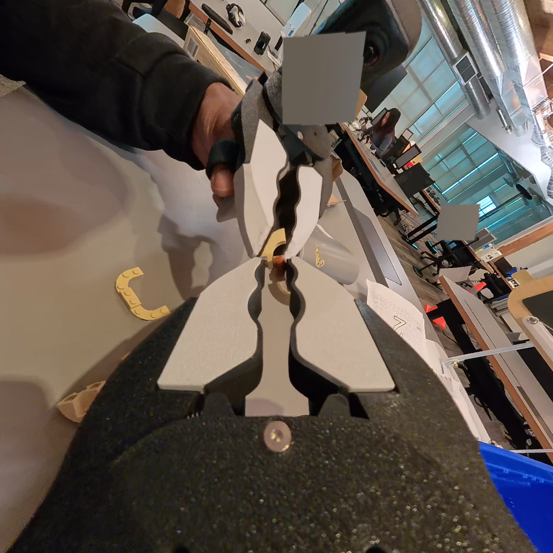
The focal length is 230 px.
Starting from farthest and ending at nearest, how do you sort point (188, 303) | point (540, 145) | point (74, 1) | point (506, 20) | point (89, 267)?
point (540, 145), point (506, 20), point (74, 1), point (89, 267), point (188, 303)

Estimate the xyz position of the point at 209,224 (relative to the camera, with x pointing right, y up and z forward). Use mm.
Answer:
(-81, 62, 278)

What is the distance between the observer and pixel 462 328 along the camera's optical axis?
4.841 ft

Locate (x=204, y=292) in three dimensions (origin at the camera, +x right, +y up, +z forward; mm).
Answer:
(-30, -7, 97)

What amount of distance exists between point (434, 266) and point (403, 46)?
5.740 meters

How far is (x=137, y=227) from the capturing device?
0.716 feet

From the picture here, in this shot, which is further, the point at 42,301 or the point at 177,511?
the point at 42,301

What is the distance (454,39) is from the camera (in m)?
4.695

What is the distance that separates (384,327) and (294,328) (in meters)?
0.032

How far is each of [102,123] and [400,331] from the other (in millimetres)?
497

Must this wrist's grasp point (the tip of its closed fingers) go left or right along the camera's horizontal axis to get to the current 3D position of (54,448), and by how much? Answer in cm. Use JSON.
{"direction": "left", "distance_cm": 11.5}

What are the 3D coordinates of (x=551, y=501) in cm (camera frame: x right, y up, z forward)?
(32.5, -26.6, 27.5)

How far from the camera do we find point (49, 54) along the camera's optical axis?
205mm

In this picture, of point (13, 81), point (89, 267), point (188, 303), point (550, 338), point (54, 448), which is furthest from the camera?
point (550, 338)

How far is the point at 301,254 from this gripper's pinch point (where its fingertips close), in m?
0.160

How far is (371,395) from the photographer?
62mm

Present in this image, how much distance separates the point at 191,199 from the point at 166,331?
24.3 cm

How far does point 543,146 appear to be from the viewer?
4.909m

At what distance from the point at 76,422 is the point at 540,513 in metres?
0.495

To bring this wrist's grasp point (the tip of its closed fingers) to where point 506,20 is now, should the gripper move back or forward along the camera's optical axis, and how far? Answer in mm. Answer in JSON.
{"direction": "forward", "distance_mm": 3201}

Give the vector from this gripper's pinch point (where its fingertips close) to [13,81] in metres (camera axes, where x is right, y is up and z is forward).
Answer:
(-0.257, 0.181, 0.082)

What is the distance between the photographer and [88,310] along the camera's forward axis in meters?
0.161

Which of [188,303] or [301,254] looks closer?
[188,303]

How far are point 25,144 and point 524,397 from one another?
1.887 m

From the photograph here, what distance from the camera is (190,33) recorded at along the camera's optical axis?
405 millimetres

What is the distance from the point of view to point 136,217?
0.735 ft

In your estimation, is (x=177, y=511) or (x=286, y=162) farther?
(x=286, y=162)
